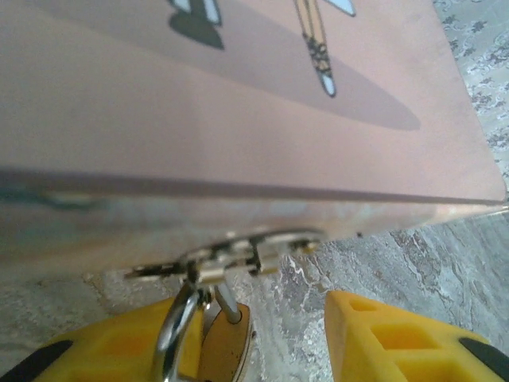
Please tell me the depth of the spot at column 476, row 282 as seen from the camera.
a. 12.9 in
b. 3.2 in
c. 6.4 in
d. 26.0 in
a. 12.9 in
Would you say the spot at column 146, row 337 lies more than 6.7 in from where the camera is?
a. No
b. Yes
a. No
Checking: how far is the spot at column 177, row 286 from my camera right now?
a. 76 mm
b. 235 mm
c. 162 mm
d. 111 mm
d. 111 mm
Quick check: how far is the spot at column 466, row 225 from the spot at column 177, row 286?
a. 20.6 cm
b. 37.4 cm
b. 37.4 cm
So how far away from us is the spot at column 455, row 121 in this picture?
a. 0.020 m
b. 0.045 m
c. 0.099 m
c. 0.099 m
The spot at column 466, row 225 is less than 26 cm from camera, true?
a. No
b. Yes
a. No
